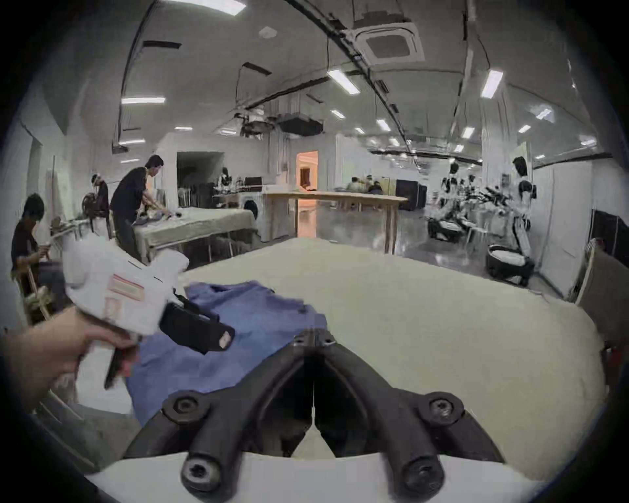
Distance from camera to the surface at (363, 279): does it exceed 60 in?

nope

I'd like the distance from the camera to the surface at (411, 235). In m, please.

3.489 m

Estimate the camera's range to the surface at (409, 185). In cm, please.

693.7 cm

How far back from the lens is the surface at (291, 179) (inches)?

311.1 in

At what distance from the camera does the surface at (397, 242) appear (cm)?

299.3 cm

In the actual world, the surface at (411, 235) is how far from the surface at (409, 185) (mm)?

4740 mm

